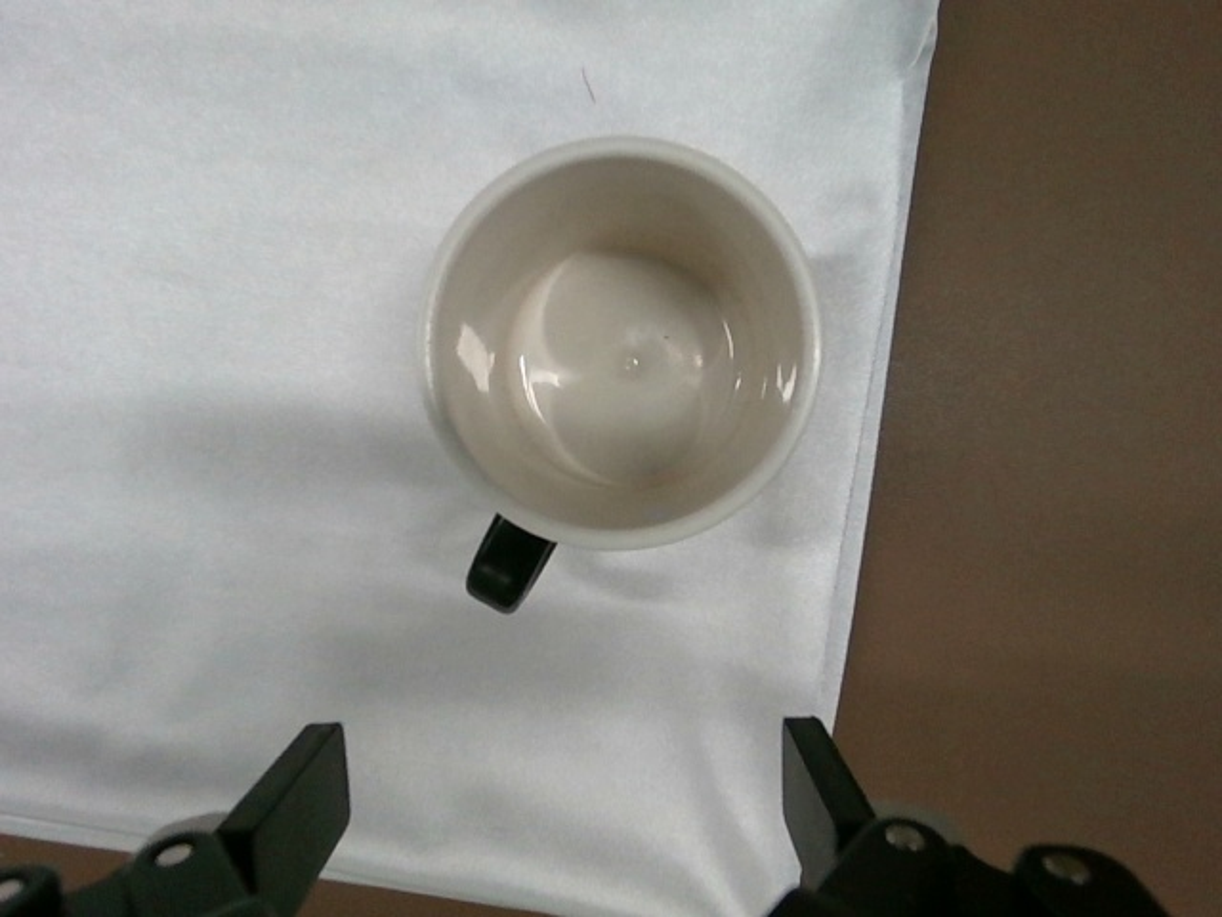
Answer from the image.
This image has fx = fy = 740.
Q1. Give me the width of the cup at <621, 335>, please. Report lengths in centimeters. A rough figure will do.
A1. 10 centimeters wide.

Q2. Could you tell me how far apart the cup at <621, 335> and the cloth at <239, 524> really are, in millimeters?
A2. They're about 152 millimeters apart.

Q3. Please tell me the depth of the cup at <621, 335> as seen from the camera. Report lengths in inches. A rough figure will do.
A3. Roughly 10 inches from the viewpoint.

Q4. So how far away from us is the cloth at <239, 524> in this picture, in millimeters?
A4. It's 263 millimeters away.

